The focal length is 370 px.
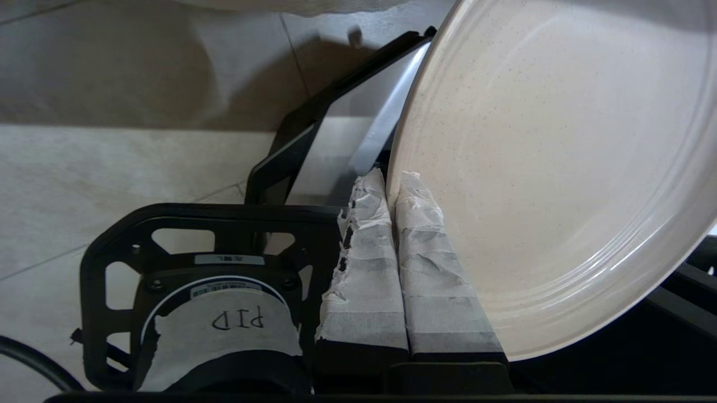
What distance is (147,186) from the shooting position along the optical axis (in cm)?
62.7

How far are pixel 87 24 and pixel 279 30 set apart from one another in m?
0.267

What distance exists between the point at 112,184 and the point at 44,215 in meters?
0.116

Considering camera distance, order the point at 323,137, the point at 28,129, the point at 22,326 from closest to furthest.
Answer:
the point at 323,137 < the point at 28,129 < the point at 22,326

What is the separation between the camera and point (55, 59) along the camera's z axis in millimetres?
512

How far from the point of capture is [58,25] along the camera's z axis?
1.632 feet

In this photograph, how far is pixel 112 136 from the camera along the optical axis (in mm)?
578

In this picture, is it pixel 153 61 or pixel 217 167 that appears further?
pixel 217 167

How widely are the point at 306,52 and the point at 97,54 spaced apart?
308mm

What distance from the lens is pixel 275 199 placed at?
48.9 centimetres

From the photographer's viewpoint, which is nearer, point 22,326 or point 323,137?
point 323,137

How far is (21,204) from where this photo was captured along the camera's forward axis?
1.887ft

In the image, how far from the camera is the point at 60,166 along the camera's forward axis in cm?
57.1

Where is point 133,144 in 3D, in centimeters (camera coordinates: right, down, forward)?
(-37.0, -10.0, 59.2)

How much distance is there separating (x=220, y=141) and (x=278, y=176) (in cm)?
22.9

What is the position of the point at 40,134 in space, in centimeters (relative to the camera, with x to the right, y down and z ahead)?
(-48.1, -10.8, 54.4)

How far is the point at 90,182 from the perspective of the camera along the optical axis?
595mm

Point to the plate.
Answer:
[554, 168]
